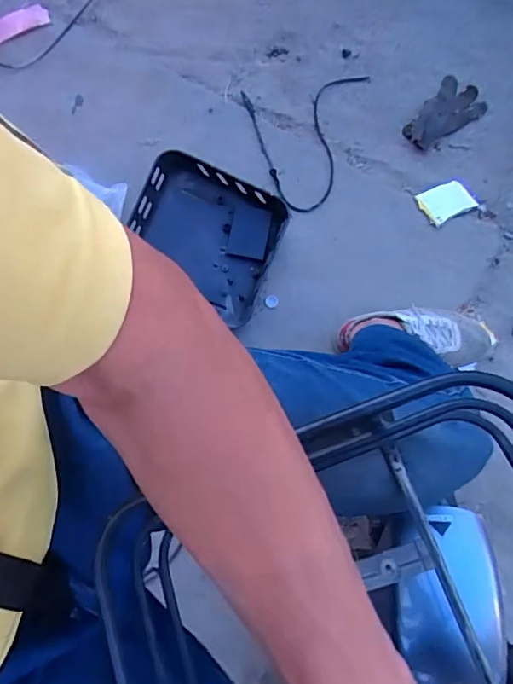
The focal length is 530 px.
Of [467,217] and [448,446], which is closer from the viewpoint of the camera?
[448,446]

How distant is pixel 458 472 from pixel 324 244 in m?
0.595

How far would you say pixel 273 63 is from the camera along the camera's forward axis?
1.085 m

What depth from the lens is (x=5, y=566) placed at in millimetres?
333

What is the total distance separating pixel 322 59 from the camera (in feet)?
3.621

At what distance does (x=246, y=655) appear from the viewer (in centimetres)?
83.2

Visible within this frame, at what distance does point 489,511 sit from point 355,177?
0.649 m

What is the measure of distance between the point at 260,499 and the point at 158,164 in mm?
843

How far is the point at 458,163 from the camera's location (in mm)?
1022

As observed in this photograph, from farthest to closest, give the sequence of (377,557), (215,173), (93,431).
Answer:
(215,173) > (377,557) > (93,431)

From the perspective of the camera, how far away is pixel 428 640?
0.582 metres

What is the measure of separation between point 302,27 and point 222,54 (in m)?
0.184

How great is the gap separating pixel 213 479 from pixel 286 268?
774 millimetres

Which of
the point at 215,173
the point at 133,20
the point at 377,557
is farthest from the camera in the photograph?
the point at 133,20

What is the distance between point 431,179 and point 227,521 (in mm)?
932

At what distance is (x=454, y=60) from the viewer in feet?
3.490

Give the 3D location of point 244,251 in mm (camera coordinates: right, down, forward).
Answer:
(-21, -168, 977)

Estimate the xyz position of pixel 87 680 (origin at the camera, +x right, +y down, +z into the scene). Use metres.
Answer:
(-0.123, 0.246, 0.385)

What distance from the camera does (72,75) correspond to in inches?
44.46

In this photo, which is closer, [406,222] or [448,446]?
[448,446]

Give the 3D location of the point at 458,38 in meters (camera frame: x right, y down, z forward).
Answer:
(0.413, -0.618, 1.079)

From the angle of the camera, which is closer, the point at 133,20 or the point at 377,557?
the point at 377,557

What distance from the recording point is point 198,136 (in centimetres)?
103.8
